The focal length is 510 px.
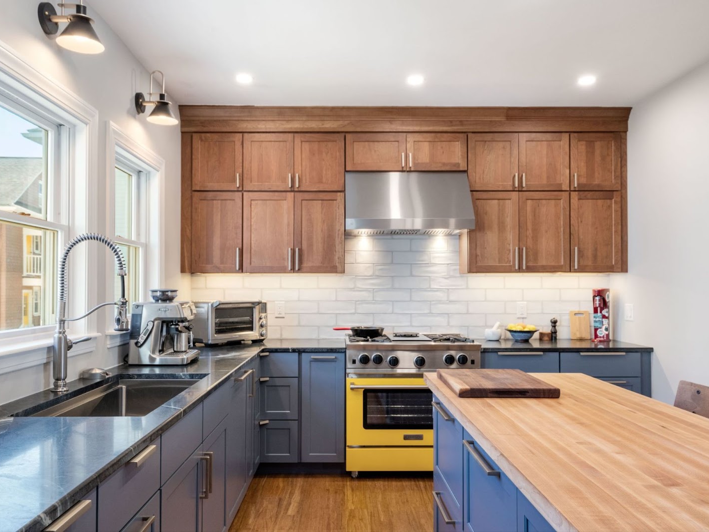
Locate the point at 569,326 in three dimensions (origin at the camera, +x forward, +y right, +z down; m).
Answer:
(4.20, 1.77, 0.50)

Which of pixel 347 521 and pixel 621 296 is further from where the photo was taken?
pixel 621 296

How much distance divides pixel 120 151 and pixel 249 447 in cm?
191

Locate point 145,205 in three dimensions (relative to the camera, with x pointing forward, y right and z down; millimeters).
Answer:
(3431, -1392, -401)

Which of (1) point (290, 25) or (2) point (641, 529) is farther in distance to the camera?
(1) point (290, 25)

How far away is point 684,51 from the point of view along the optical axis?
294 cm

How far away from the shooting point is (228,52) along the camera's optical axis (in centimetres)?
299

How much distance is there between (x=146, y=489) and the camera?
4.85 ft

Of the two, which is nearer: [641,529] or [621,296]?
[641,529]

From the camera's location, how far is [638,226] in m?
3.82

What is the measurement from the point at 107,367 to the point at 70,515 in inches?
69.5

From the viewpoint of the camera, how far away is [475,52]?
2.98m

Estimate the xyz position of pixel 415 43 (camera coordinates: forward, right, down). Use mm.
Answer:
(2874, 341, -1245)

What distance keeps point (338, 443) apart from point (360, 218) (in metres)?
1.61

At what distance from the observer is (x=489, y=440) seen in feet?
4.32

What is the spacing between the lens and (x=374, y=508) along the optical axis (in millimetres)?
3085

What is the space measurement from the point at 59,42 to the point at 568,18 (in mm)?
2323

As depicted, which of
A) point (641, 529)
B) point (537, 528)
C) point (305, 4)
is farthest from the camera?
point (305, 4)

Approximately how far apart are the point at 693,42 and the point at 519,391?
235 cm

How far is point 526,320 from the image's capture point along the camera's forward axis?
4216mm

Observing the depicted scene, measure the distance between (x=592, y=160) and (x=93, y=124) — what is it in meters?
3.44

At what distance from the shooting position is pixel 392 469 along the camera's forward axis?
11.5ft

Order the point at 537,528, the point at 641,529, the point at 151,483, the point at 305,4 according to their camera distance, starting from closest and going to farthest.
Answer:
the point at 641,529 < the point at 537,528 < the point at 151,483 < the point at 305,4
